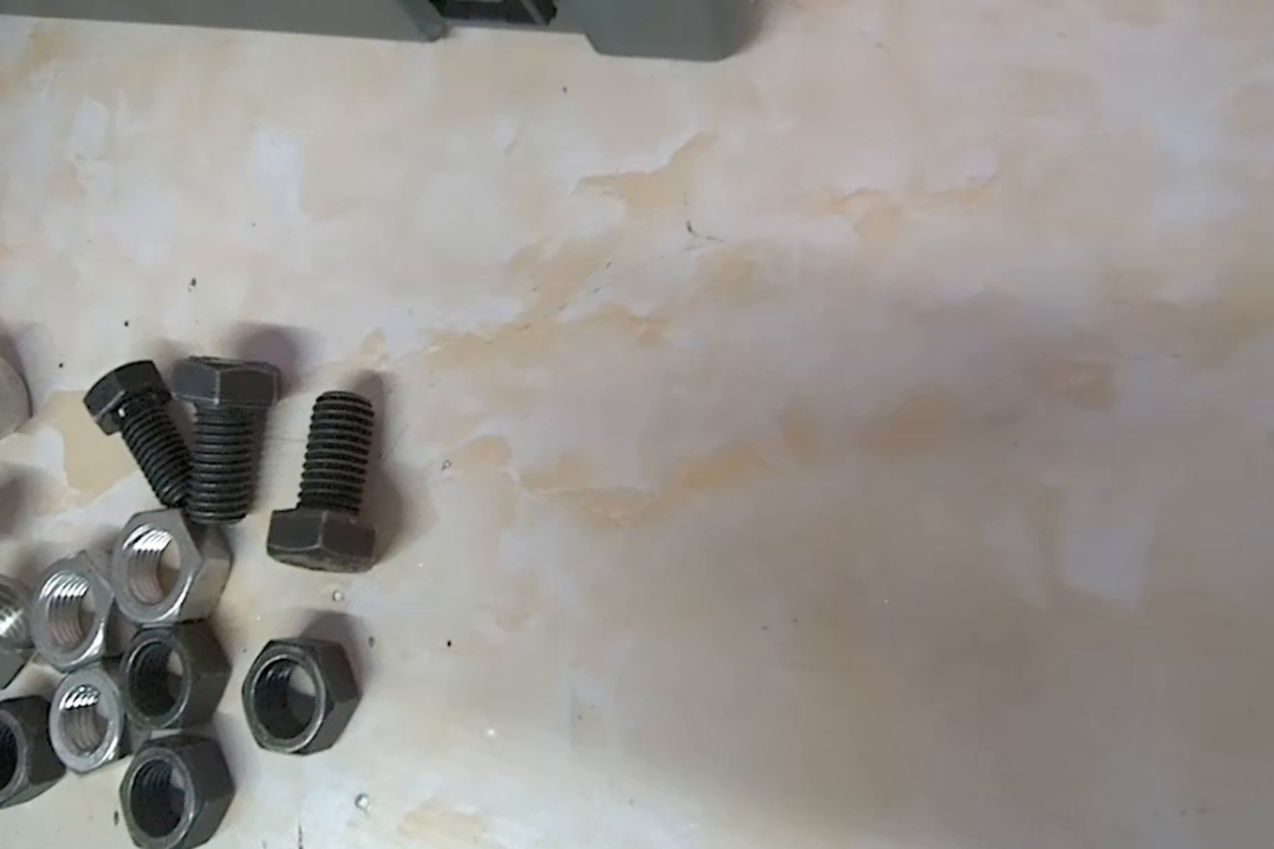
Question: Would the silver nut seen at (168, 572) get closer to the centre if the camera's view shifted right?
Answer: no

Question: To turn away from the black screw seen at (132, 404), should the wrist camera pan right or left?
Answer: right

